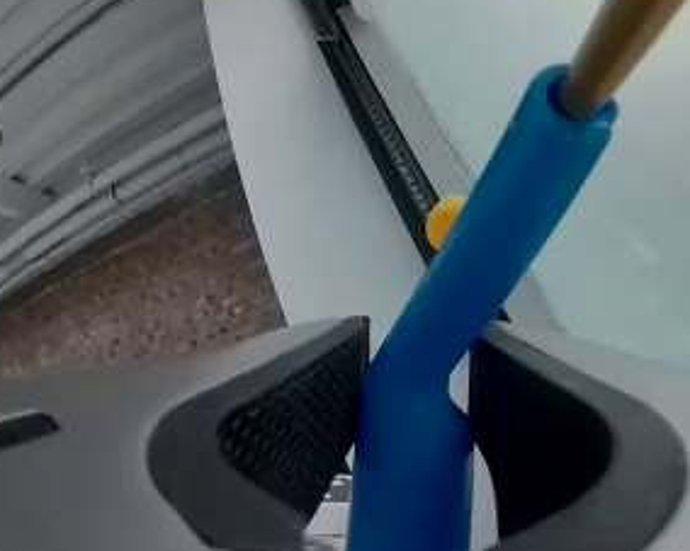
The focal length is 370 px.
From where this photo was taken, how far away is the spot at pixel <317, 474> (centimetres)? 9.6 centimetres, roughly.
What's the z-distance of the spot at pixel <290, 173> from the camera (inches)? Approximately 25.7 inches.
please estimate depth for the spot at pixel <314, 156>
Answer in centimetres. Somewhere near 64.3 centimetres.
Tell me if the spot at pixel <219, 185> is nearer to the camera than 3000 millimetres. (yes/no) yes
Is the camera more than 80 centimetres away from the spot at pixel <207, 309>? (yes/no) yes
